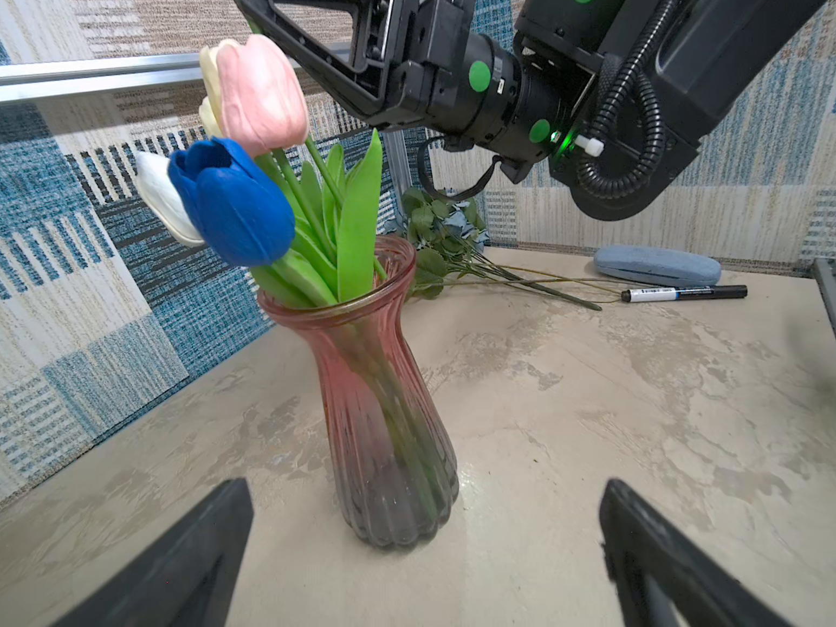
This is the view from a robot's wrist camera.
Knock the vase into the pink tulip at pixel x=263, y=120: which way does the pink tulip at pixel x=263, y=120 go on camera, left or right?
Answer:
left
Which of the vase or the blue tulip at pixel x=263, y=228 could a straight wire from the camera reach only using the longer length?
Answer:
the vase
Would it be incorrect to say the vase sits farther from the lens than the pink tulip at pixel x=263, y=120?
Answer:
no
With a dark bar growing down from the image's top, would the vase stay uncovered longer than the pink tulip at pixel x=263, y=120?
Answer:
yes
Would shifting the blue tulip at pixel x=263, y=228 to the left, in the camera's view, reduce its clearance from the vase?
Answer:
no
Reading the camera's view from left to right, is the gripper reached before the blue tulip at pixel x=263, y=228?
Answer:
no
